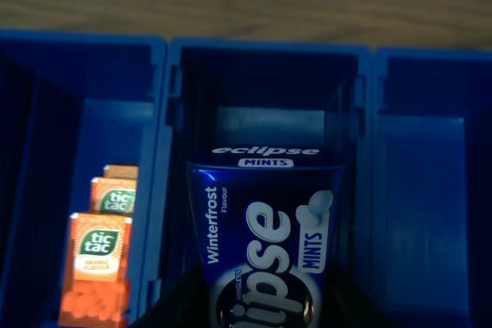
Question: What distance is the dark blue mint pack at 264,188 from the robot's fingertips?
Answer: Around 4.1 centimetres to the dark blue mint pack at 264,188.

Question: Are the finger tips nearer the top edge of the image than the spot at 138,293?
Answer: Yes.

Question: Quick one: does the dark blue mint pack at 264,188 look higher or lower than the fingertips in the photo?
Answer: The dark blue mint pack at 264,188 is higher in the photo.

